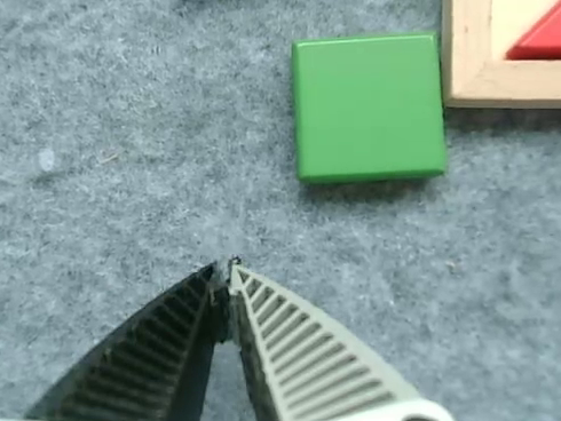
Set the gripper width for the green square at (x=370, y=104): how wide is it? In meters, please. Roughly 0.036 m
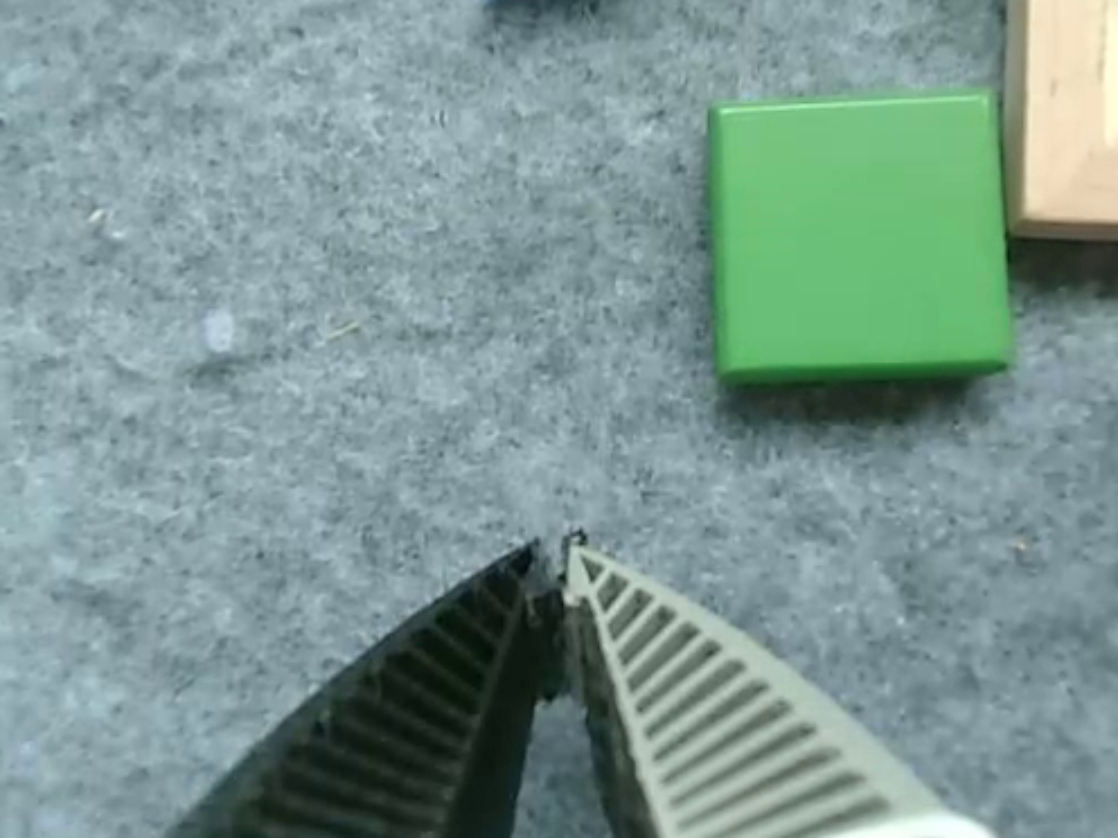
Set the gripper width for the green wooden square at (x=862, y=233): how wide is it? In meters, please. Roughly 0.035 m
